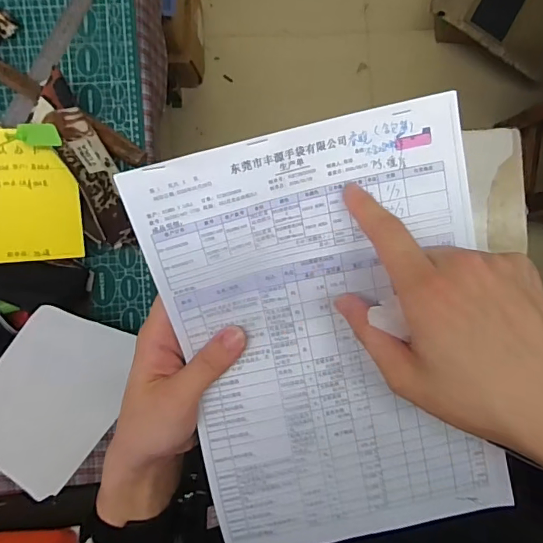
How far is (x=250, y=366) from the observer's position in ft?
1.097

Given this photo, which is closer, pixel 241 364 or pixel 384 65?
pixel 241 364

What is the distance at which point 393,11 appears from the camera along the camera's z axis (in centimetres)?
131.4

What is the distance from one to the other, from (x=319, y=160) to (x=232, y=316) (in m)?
0.123

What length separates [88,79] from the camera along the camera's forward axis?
0.591m

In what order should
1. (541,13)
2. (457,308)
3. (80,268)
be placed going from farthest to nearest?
(541,13), (80,268), (457,308)

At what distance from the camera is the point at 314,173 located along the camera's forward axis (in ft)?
0.949

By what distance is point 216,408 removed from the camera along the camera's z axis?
0.335m

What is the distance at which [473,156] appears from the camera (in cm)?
89.4

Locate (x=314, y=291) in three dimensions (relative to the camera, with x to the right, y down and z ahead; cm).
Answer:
(3.1, 1.3, 32.2)

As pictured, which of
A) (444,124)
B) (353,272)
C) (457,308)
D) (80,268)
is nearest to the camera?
(457,308)

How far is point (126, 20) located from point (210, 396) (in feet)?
1.651

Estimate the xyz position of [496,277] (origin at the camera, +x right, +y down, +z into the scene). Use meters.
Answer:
(0.118, 0.003, 0.236)

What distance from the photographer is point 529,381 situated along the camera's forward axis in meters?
0.224

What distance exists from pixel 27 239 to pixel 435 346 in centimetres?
47.7

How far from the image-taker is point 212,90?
1352 millimetres

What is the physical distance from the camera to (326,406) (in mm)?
331

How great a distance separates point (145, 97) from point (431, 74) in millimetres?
1047

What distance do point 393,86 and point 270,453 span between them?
1.288 m

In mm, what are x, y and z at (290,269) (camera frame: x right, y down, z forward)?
(15, -2, 317)

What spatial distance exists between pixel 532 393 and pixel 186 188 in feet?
0.704

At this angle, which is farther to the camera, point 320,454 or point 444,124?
point 320,454

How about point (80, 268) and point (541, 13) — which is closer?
point (80, 268)
